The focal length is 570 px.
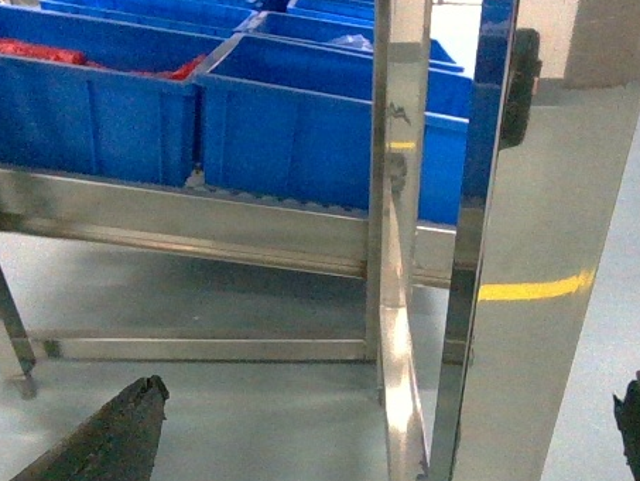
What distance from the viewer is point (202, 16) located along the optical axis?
58.74 inches

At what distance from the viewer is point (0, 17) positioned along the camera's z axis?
1.105 metres

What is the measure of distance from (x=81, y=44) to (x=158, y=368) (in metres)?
0.647

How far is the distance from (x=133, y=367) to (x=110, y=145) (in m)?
0.377

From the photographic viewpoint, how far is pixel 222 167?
2.902 ft

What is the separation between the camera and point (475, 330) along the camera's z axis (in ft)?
0.608

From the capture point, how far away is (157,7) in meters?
1.486

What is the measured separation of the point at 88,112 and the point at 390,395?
59.0 cm

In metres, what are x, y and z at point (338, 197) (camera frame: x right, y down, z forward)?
(0.029, -0.068, 0.915)

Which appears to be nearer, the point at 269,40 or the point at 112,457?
the point at 112,457

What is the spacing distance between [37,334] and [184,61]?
1.869 ft

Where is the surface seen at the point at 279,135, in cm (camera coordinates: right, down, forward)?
(-6.1, -15.6, 85.8)

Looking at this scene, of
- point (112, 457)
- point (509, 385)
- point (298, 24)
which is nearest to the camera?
point (112, 457)

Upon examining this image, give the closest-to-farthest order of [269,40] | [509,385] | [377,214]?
[509,385]
[377,214]
[269,40]

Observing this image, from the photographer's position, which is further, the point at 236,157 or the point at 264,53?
the point at 264,53

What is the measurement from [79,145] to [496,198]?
83.3cm

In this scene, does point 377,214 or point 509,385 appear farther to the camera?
point 377,214

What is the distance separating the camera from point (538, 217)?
6.49 inches

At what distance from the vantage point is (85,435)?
0.084 m

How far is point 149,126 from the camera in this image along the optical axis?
85.1 centimetres

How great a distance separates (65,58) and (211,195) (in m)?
0.454

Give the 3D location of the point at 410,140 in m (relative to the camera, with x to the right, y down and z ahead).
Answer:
(0.111, -0.122, 0.702)

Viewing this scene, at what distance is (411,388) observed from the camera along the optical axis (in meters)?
0.663
